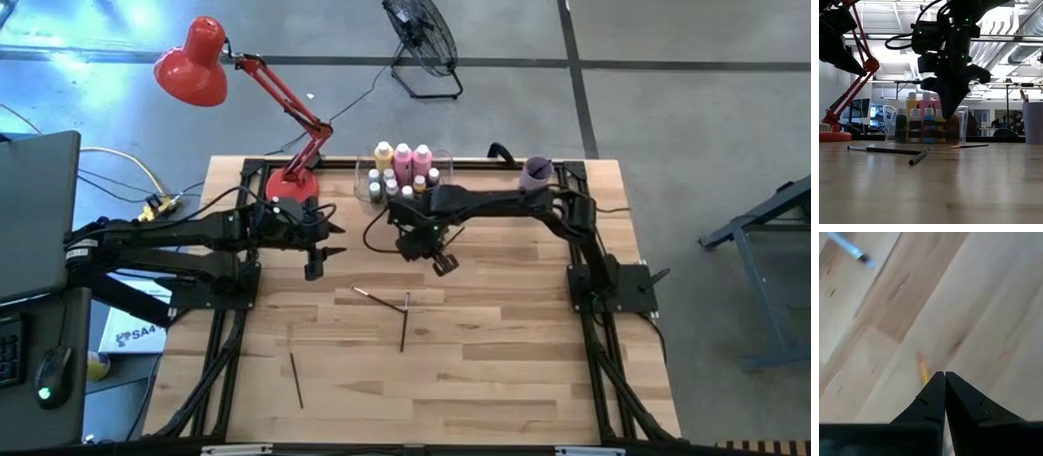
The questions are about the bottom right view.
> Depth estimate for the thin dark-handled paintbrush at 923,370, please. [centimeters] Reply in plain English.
Roughly 17.1 centimetres.
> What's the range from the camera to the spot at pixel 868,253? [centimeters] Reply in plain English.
Depth: 15.2 centimetres.
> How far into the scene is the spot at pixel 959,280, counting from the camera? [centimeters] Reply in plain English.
Roughly 15.9 centimetres.
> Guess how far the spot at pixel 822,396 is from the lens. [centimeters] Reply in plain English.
Around 17.1 centimetres.
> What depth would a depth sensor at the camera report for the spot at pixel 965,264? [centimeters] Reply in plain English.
It's roughly 15.7 centimetres from the lens.
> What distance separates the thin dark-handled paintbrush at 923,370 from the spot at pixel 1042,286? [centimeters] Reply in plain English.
~11.9 centimetres
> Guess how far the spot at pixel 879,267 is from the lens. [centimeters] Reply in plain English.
Close to 15.4 centimetres.
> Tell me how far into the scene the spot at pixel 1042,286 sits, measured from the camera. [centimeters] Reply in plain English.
About 16.4 centimetres.
